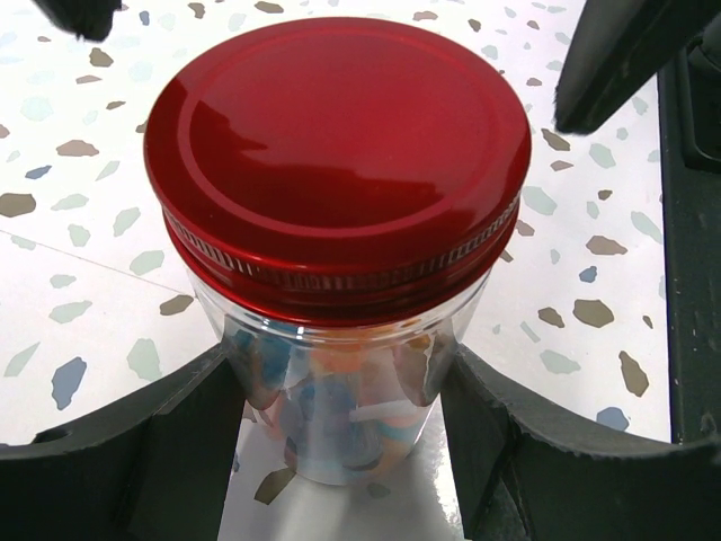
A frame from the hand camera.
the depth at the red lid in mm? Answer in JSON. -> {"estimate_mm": 66}
